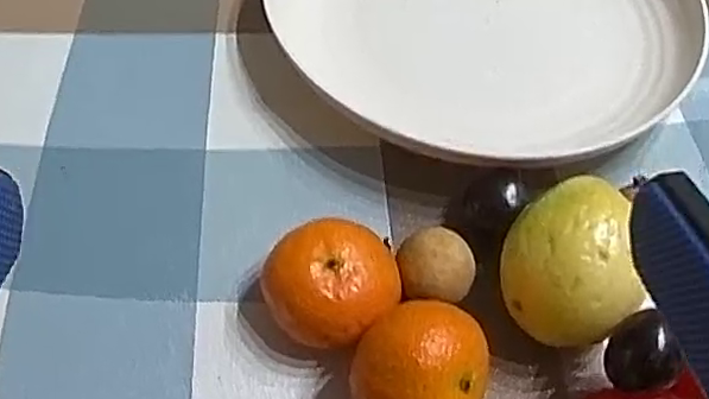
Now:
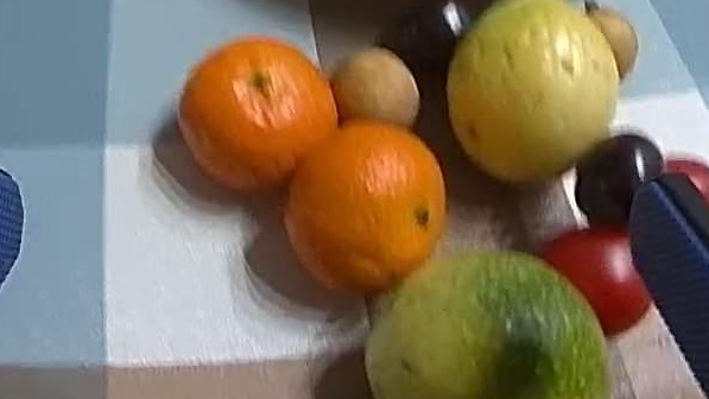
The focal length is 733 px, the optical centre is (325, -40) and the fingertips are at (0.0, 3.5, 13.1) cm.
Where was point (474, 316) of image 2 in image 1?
out of view
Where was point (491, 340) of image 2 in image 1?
out of view
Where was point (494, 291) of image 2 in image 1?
out of view
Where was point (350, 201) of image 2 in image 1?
[403, 370]
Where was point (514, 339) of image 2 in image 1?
out of view
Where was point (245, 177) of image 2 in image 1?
[317, 339]
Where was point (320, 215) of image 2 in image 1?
[377, 379]
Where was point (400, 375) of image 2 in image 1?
out of view
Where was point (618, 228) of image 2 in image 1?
[640, 393]
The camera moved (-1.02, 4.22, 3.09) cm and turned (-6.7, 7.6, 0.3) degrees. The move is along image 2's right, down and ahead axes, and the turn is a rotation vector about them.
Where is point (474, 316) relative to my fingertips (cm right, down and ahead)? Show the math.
Same point in image 1: out of view, so can't triangulate
Depth by eye ≈ 16.2 cm
Right of the camera ≈ 3.7 cm
Down from the camera ≈ 8.7 cm
Offset = (right, down, depth) − fingertips = (3.7, 8.7, 16.2) − (0.0, 3.5, 13.1) = (3.7, 5.2, 3.1) cm
Between the fingers? no
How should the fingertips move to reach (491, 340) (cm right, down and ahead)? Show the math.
Same point in image 1: out of view, so can't triangulate
Depth by eye ≈ 15.7 cm
Right of the camera ≈ 4.0 cm
Down from the camera ≈ 9.2 cm
Offset = (right, down, depth) − fingertips = (4.0, 9.2, 15.7) − (0.0, 3.5, 13.1) = (4.0, 5.7, 2.6) cm
Between the fingers? no
